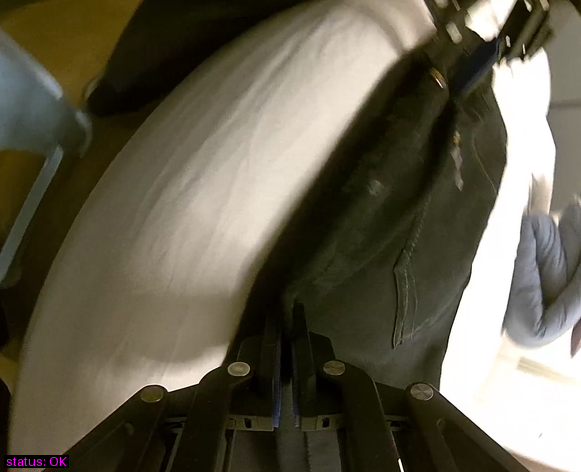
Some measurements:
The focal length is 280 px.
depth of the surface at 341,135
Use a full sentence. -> The distance between the lens and the surface at 341,135 is 13.1 cm.
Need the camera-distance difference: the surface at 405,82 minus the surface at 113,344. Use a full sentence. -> Taking the surface at 113,344 as the reference, the surface at 405,82 is farther away by 7.3 cm.
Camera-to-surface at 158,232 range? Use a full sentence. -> The camera sees the surface at 158,232 at a depth of 8.8 cm.
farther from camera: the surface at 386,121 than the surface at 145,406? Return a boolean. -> True
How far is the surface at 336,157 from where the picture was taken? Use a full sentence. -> The surface at 336,157 lies at roughly 13.2 cm from the camera.
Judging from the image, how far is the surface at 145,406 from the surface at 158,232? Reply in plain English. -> Straight-line distance, the surface at 145,406 to the surface at 158,232: 5.5 cm.
